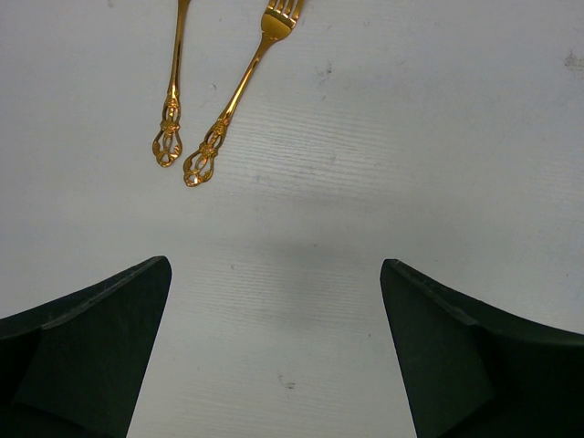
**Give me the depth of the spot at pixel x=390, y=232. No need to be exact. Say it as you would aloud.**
Thirty centimetres.

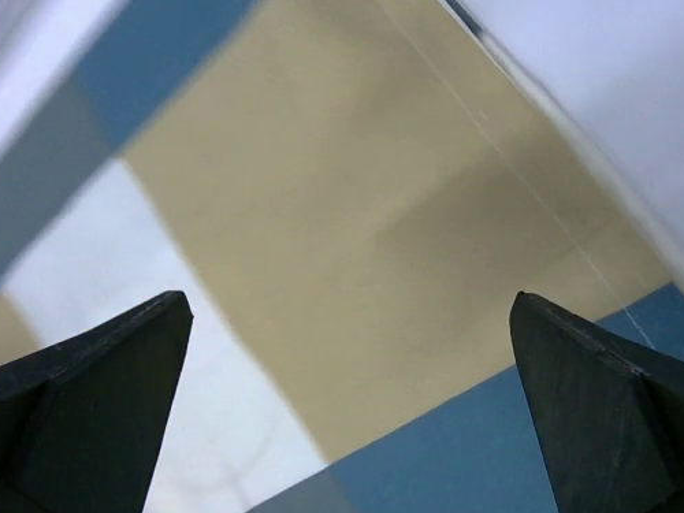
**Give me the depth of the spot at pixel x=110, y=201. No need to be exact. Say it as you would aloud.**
Thirty-two centimetres.

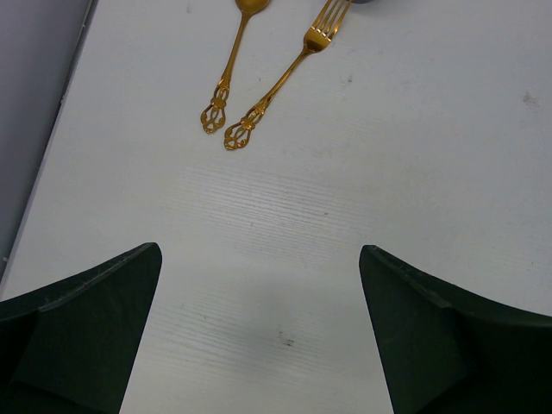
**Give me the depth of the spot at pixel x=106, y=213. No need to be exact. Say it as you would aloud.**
Thirty-four centimetres.

